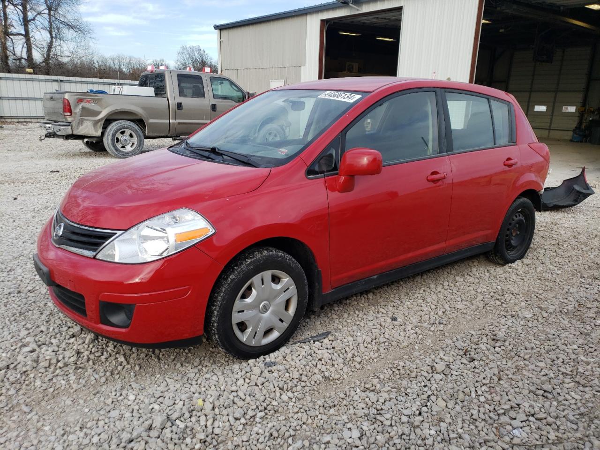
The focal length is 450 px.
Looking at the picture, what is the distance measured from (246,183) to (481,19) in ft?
33.6

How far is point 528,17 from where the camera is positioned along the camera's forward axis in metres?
13.8

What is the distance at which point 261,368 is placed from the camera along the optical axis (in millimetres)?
2770

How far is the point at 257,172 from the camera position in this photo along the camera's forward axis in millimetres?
2805

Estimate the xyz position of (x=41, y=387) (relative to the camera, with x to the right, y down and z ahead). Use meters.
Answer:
(-1.46, 0.92, 2.56)

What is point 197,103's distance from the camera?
11445mm

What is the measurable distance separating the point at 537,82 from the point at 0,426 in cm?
2560

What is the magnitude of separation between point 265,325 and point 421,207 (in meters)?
1.50

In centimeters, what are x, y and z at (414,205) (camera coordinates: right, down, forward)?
(85, -14, 338)

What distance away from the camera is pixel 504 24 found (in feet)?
57.4

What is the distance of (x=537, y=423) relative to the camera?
7.82ft

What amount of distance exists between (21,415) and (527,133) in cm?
461

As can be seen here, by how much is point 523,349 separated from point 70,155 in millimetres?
11258

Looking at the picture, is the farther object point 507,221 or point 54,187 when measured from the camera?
point 54,187

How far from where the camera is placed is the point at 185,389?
258cm

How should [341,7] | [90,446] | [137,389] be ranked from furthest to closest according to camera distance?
[341,7]
[137,389]
[90,446]

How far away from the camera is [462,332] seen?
10.8ft

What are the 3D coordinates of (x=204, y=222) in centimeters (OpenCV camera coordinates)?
(-52, -1, 249)

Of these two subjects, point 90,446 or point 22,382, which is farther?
point 22,382

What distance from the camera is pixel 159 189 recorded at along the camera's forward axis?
2.64m

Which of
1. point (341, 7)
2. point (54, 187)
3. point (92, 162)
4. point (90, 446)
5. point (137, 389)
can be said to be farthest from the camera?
point (341, 7)

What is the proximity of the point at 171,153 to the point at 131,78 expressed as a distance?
35.3 metres

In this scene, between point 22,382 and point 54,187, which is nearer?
point 22,382
